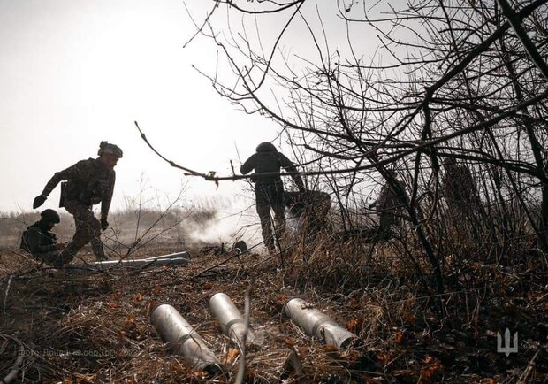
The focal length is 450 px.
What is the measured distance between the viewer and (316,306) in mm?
3264

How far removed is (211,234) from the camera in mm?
12727

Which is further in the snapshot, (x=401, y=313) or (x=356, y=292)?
(x=356, y=292)

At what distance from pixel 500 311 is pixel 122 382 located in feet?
7.57

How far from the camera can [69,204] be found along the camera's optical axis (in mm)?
7016

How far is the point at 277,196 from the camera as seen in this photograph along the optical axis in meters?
5.40

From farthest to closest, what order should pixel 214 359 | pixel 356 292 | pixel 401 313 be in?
pixel 356 292
pixel 401 313
pixel 214 359

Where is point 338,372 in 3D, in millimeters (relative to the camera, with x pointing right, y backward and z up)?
(335, -2326, -928)

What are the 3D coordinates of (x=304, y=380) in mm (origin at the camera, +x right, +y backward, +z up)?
(152, -2248, -941)

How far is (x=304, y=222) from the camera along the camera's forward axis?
443cm

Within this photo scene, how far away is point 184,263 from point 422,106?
4.42m

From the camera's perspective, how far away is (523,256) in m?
3.46

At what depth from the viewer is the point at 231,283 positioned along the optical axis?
4.23m

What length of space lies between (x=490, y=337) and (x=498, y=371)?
0.30 m

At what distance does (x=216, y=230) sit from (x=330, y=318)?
10.1 metres

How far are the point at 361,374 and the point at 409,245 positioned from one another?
1.58 m

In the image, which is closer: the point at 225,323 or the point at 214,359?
the point at 214,359

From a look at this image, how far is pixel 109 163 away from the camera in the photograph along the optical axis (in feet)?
24.1

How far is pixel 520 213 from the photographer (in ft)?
11.6

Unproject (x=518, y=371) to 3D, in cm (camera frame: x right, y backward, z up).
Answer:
(121, -223, -89)

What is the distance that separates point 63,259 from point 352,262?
3459 mm

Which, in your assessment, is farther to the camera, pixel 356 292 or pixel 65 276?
pixel 65 276

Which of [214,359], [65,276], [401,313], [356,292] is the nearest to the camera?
[214,359]
